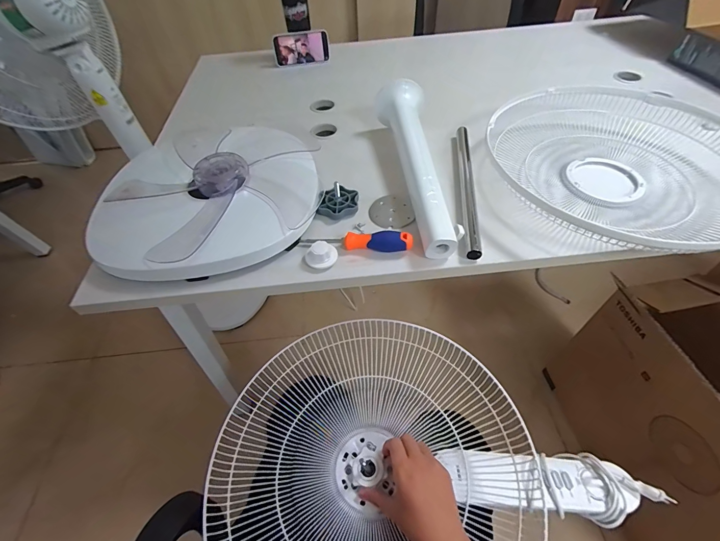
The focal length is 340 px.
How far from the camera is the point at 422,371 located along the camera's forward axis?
1.927ft

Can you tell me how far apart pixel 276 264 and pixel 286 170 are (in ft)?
0.629

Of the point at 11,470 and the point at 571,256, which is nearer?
the point at 571,256

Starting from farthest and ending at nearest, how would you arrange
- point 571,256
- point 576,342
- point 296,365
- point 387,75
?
point 387,75 → point 576,342 → point 296,365 → point 571,256

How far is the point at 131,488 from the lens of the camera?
3.498ft

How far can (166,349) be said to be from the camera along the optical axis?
1239 mm

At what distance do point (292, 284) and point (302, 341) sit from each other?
0.118 metres

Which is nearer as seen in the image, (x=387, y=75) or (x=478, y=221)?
(x=478, y=221)

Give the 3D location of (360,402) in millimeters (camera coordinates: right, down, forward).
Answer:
(0, 216, 555)

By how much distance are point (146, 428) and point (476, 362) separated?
1165 millimetres

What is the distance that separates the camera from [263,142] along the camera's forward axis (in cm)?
71.0

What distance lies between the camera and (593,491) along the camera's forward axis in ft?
1.774

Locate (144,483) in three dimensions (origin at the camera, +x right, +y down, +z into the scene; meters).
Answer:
(-0.684, 0.672, 1.077)

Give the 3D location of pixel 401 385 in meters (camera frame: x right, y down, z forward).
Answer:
(0.068, 0.188, 0.559)

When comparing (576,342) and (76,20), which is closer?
(76,20)

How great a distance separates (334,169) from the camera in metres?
0.670

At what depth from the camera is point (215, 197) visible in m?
0.571

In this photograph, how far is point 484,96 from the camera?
4.214ft

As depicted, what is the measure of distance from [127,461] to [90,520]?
0.523ft

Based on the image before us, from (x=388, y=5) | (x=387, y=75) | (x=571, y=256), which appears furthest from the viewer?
(x=388, y=5)

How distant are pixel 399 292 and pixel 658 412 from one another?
0.841 metres

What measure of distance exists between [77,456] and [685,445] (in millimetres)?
1621
